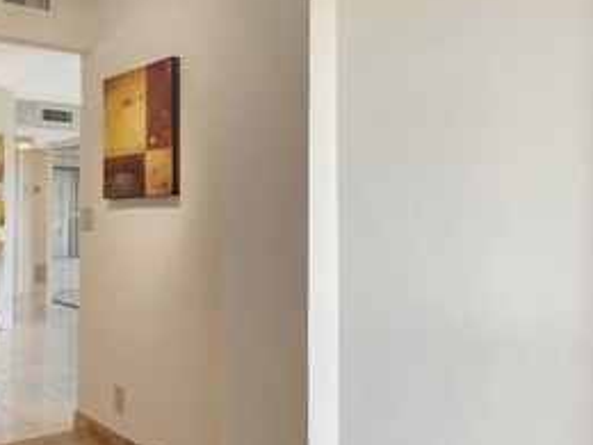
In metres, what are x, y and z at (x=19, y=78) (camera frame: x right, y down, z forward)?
(-2.36, -1.23, 5.26)

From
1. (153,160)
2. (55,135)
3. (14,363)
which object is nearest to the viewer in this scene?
(153,160)

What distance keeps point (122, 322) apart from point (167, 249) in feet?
1.82

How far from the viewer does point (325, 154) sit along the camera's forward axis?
2.23 meters

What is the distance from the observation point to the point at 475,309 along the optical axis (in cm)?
227

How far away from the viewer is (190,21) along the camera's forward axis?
285 cm

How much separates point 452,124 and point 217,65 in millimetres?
972

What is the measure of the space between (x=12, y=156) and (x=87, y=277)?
412cm

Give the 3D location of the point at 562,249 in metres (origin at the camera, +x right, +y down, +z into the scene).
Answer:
(0.80, 0.08, 2.27)

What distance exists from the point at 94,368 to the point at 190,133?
1.47m

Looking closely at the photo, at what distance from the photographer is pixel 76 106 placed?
7.55 metres

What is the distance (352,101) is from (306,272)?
1.96 feet

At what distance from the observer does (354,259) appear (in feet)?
7.53

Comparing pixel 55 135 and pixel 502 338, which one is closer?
pixel 502 338

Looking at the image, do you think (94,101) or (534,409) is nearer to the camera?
(534,409)

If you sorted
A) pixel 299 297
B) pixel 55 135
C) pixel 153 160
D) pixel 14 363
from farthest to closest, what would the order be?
pixel 55 135 > pixel 14 363 > pixel 153 160 > pixel 299 297

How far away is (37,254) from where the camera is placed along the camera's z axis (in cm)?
954

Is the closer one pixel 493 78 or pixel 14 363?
pixel 493 78

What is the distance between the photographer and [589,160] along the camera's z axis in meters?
2.27

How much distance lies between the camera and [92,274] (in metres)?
3.43

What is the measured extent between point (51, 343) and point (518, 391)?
4.73 metres

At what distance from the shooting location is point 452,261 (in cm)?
227

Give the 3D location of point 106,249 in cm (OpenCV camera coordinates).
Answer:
(-101, 14, 333)
